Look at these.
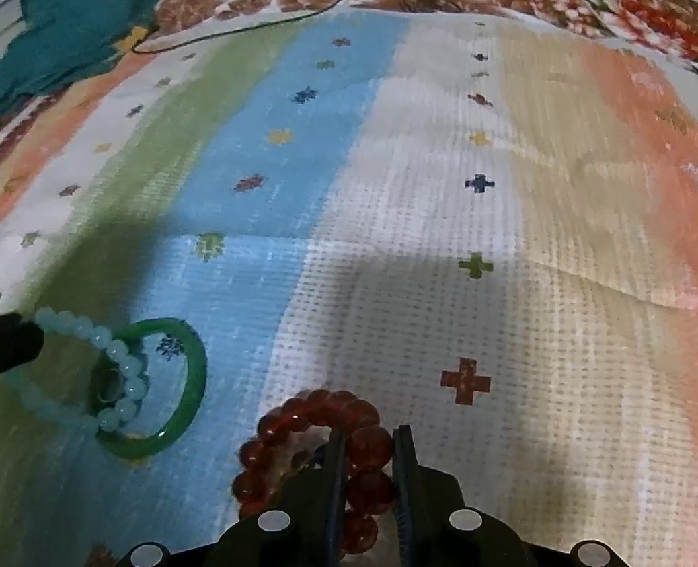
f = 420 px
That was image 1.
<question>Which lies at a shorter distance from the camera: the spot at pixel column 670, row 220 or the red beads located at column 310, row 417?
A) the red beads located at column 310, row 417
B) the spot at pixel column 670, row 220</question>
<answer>A</answer>
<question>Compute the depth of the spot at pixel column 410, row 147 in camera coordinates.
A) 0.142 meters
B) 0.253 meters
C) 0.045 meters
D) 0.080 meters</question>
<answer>B</answer>
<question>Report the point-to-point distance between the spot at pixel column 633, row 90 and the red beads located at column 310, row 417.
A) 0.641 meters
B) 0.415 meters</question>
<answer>B</answer>
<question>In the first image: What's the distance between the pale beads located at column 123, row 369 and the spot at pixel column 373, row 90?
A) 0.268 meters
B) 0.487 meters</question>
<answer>A</answer>
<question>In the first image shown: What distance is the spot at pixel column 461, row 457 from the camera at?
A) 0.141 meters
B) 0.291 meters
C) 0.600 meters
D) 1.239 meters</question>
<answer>A</answer>
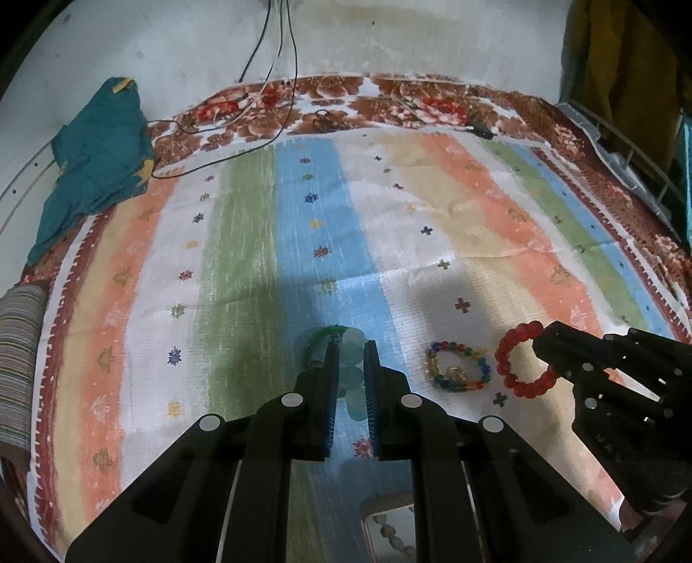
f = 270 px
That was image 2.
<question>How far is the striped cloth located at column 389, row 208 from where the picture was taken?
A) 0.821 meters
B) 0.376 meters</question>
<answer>B</answer>
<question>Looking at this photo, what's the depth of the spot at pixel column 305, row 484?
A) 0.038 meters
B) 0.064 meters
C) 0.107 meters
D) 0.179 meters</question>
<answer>D</answer>
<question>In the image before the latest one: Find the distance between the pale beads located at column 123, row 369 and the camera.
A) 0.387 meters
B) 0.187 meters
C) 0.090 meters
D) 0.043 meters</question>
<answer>B</answer>
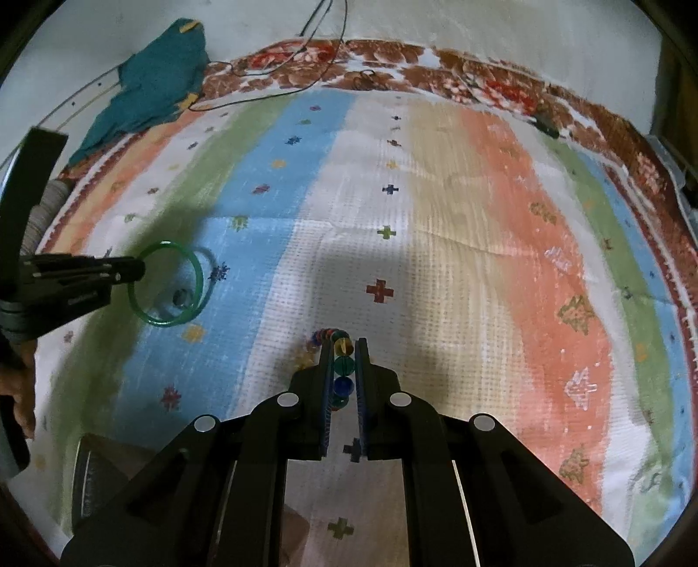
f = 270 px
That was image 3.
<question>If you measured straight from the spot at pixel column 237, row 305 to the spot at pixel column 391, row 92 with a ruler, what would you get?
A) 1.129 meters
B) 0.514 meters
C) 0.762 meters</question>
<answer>B</answer>
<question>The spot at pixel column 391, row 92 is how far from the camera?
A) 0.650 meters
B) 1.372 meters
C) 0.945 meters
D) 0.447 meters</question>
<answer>D</answer>
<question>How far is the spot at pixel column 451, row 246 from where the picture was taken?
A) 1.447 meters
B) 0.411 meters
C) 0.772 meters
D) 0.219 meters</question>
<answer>D</answer>
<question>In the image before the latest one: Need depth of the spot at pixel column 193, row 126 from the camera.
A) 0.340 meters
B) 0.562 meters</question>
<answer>B</answer>
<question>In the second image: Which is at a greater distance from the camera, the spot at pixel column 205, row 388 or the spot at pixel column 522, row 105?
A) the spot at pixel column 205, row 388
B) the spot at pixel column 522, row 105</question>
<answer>B</answer>
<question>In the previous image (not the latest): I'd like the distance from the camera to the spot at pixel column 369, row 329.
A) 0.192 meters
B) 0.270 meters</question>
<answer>B</answer>
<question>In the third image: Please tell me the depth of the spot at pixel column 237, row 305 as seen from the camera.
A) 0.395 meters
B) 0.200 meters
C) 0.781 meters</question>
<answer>B</answer>
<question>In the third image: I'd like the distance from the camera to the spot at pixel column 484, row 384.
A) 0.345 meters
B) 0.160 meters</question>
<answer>B</answer>
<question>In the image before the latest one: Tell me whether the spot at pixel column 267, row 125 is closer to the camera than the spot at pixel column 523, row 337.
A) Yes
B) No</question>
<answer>B</answer>
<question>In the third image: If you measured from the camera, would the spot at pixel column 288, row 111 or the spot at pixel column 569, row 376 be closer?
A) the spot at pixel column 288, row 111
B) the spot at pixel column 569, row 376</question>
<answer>B</answer>
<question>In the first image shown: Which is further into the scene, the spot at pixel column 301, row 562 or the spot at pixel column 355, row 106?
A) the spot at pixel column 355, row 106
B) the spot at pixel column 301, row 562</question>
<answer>A</answer>
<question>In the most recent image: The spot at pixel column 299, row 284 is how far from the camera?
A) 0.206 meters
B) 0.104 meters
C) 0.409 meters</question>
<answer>A</answer>
